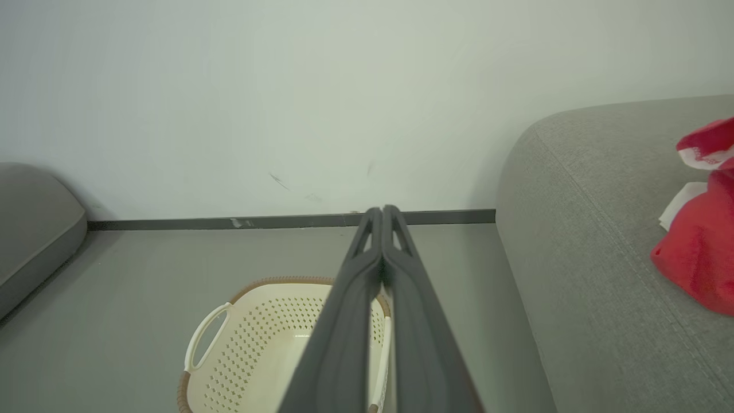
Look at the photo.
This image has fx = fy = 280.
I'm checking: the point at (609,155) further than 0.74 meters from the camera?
no
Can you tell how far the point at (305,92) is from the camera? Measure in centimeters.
Depth: 59.4 centimeters.
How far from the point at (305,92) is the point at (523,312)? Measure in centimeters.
approx 62.2 centimeters
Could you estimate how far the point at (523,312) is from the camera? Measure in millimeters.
Approximately 545 millimeters.
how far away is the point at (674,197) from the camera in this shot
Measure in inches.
9.6 inches, roughly.
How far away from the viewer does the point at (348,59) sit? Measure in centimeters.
53.9 centimeters or so.
